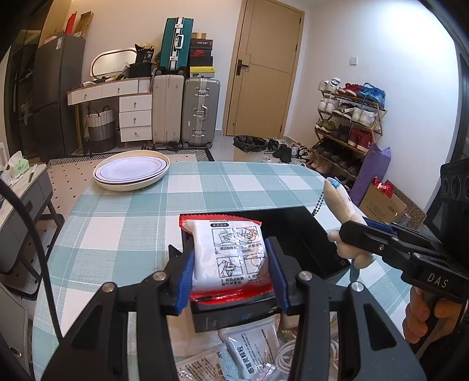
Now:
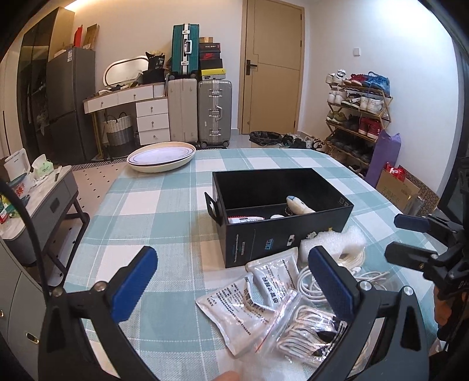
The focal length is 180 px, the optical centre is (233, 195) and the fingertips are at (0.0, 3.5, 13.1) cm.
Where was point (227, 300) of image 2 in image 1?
[197, 372]
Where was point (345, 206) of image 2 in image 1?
[342, 266]
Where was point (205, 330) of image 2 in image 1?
out of view
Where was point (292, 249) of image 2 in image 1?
[274, 316]
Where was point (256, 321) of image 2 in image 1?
out of view
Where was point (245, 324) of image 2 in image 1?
out of view
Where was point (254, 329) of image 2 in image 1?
out of view
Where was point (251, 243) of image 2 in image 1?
[224, 319]
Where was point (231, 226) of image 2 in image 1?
[197, 313]
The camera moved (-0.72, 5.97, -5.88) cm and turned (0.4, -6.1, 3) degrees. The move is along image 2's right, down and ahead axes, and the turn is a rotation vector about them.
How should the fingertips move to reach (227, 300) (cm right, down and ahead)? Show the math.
In image 1: (197, 372)
Lens distortion: too large to triangulate
Depth by eye ~ 16.4 cm
Right of the camera ~ -0.7 cm
Down from the camera ~ 11.0 cm
From the fingertips = (right, down, depth) - fingertips = (-0.7, 11.0, 16.4) - (0.0, 3.5, 13.1) = (-0.7, 7.5, 3.3) cm
Between the fingers? no
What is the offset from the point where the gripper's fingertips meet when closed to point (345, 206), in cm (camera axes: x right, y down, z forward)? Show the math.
In image 1: (342, 266)
Lens distortion: too large to triangulate
Depth by eye ~ 20.3 cm
Right of the camera ~ 14.6 cm
Down from the camera ~ 1.5 cm
From the fingertips = (right, down, depth) - fingertips = (14.6, 1.5, 20.3) - (0.0, 3.5, 13.1) = (14.6, -2.0, 7.2) cm
Between the fingers? no
